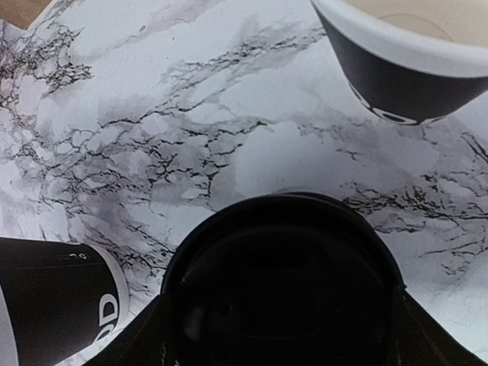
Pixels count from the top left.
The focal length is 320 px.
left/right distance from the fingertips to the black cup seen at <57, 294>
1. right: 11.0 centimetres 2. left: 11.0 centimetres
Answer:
2
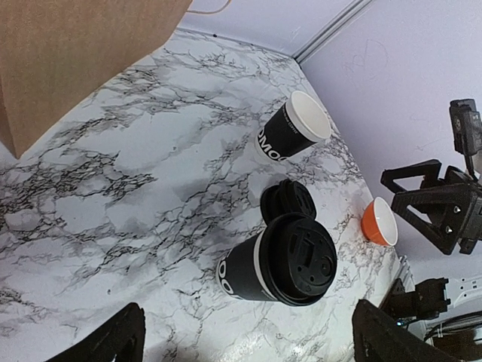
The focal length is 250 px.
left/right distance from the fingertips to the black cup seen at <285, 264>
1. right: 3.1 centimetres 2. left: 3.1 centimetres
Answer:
1
